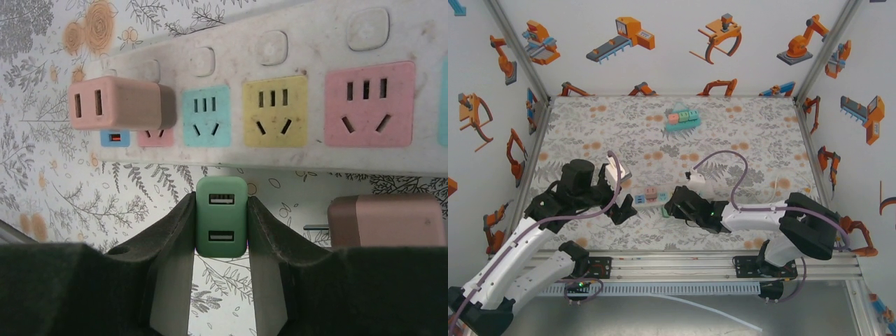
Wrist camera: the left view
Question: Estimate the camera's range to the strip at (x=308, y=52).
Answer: The strip at (x=308, y=52) appears at a camera distance of 12.5 cm.

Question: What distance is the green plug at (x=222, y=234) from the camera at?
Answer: Judging by eye, the green plug at (x=222, y=234) is 13.4 cm from the camera.

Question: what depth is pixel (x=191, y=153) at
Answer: The range from the camera to pixel (x=191, y=153) is 16.8 cm.

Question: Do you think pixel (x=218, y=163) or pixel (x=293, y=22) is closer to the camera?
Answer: Of pixel (x=293, y=22) and pixel (x=218, y=163), the one nearer the lens is pixel (x=293, y=22).

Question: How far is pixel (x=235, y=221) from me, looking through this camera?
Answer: The depth of pixel (x=235, y=221) is 13.4 cm.

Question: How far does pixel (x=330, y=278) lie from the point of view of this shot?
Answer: Pixel (x=330, y=278) sits 3.6 cm from the camera.

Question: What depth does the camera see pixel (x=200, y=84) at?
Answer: In this image, the depth of pixel (x=200, y=84) is roughly 15.9 cm.

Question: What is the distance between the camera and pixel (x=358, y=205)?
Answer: The distance from the camera to pixel (x=358, y=205) is 12.7 cm.

